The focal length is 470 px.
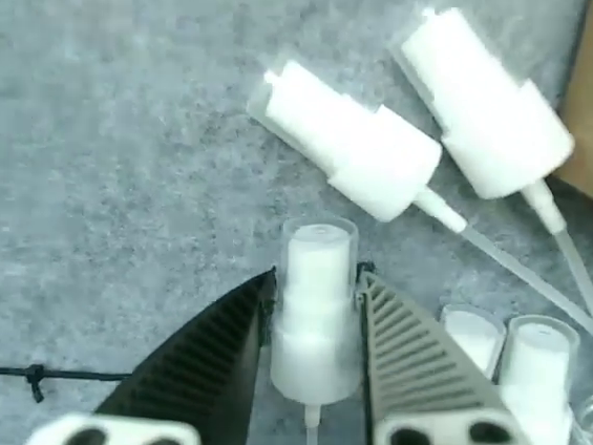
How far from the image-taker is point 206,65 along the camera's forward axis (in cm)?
11.6

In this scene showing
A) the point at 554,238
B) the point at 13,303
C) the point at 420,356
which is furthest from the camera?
the point at 13,303

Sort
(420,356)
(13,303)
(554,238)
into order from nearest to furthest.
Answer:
1. (420,356)
2. (554,238)
3. (13,303)

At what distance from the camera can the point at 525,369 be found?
5.10 inches

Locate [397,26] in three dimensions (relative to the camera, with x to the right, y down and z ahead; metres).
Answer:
(0.023, -0.045, 0.109)

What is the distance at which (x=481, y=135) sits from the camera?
0.100m

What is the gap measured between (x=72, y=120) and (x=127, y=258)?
0.042 metres

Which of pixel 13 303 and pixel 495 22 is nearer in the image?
pixel 495 22

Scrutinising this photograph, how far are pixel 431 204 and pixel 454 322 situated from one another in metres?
0.041

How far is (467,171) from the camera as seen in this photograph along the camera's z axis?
0.356ft

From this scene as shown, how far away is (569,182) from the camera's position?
103mm

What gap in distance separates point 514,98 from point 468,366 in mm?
55

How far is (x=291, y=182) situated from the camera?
0.417 ft

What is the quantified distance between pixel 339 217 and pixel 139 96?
0.061 m

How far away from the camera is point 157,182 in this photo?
130mm

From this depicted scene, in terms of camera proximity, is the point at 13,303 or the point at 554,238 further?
the point at 13,303

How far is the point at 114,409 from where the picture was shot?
0.085 meters

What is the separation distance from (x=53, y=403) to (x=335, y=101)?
143 mm

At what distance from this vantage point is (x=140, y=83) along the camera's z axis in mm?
120

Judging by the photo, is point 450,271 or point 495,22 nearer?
point 495,22

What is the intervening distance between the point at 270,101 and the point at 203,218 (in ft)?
0.146

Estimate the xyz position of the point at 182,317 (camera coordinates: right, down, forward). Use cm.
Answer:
(-3.5, 2.9, 14.8)

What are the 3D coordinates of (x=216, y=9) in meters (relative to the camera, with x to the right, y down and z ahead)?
(-0.019, -0.050, 0.111)
